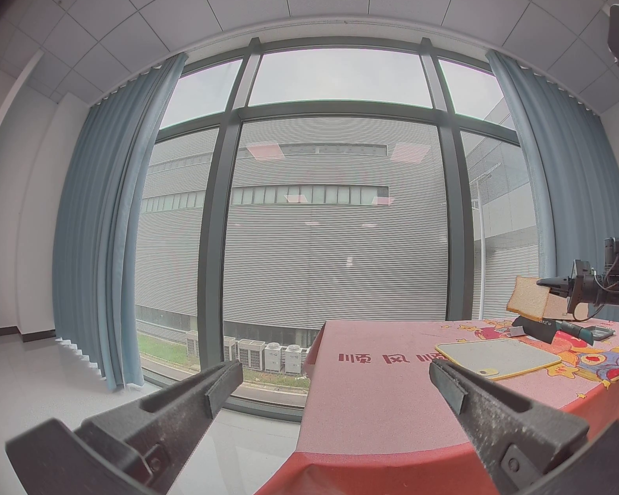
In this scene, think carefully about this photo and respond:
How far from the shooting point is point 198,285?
43.48 inches

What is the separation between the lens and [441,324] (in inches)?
24.02

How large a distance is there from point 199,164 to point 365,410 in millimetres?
1615

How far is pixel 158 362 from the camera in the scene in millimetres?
1259

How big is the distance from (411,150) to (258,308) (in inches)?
54.71

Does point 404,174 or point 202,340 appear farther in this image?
point 404,174

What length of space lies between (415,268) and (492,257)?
53.0 cm

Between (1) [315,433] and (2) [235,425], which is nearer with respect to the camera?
(1) [315,433]

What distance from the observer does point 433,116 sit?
111.3 centimetres

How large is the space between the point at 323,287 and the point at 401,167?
0.881 metres

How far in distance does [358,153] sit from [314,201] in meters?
0.411

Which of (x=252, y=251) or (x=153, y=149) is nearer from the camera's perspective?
(x=252, y=251)

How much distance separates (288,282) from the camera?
119.3 cm

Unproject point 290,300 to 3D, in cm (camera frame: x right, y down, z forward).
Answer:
(-11.1, 30.8, 117.9)

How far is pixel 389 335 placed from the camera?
521mm

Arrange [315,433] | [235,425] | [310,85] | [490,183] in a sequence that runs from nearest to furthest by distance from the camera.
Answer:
[315,433] < [235,425] < [490,183] < [310,85]

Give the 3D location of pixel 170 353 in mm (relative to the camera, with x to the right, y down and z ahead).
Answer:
(-1042, 750, 1244)

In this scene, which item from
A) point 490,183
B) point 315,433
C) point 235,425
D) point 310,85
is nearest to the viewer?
point 315,433

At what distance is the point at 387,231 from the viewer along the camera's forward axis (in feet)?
3.717

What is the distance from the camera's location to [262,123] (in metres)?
1.345

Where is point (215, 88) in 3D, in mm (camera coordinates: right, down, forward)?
(-788, -1300, 1375)

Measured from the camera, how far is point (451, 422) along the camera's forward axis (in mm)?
155

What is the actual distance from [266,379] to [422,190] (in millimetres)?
1530
